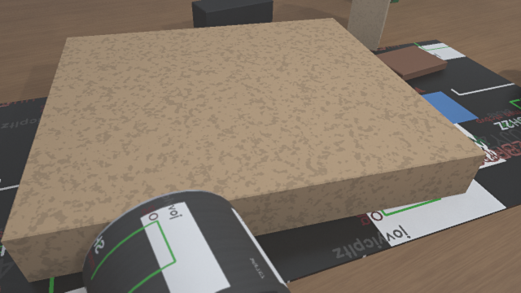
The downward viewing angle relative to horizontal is 39 deg.
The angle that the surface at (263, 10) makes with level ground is 90 deg.
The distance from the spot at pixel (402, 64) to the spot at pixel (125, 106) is 0.256 meters.
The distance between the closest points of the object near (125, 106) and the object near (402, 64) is 0.028 meters.
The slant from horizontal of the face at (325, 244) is 0 deg.
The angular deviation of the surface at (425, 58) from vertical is 90 deg.
